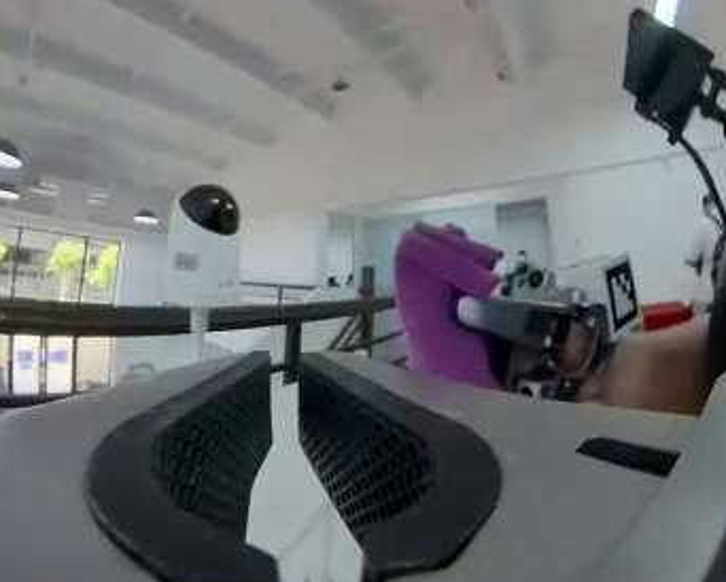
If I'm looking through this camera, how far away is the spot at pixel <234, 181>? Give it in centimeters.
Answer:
About 666.5 cm
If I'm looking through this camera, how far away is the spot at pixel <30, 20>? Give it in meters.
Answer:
About 1.564 m
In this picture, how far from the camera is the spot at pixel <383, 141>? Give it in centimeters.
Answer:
About 487.5 cm
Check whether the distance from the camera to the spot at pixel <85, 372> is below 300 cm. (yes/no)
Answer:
No
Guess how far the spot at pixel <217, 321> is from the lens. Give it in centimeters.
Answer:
About 101.0 cm
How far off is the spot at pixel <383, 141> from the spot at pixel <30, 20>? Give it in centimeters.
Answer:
About 546.9 cm
